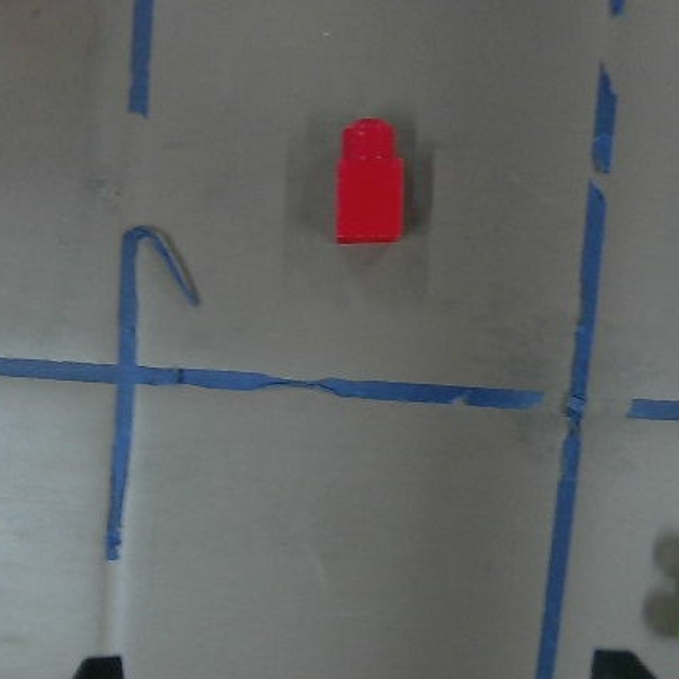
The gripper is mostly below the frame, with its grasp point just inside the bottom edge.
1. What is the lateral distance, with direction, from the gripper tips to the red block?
2.1 cm to the right.
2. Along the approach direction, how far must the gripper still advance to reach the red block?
~22.2 cm.
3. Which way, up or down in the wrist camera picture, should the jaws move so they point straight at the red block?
Up.
